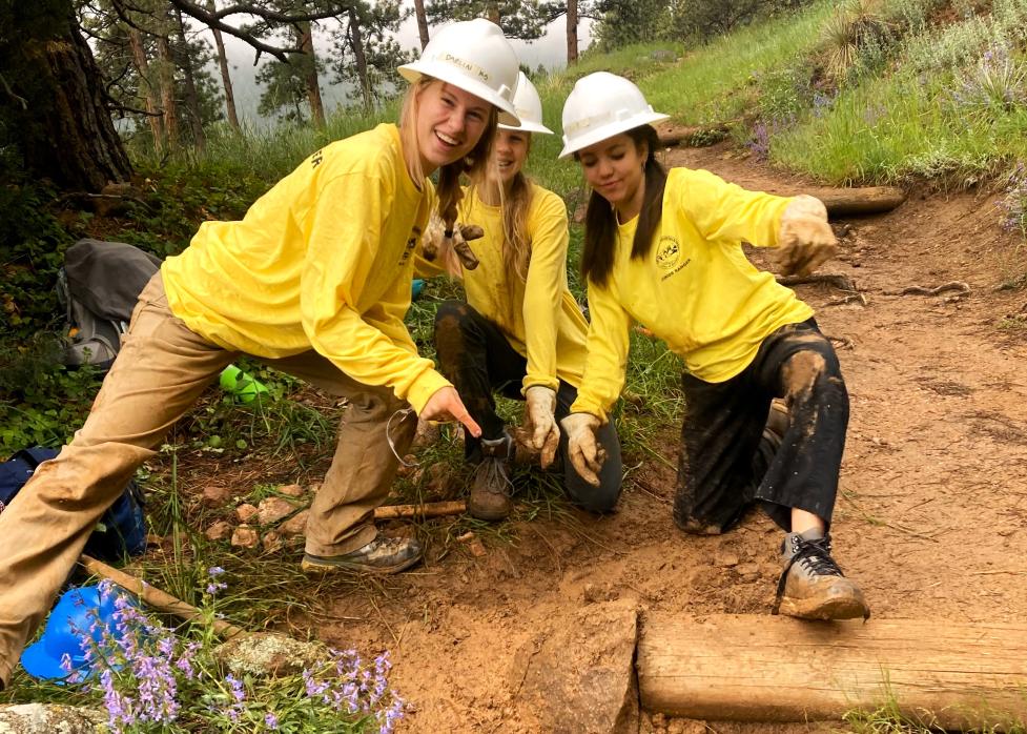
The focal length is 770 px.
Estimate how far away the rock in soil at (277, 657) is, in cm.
197.1
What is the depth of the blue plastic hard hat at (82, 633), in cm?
202.7
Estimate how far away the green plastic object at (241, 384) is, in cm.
361.3
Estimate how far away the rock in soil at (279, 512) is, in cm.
289.6
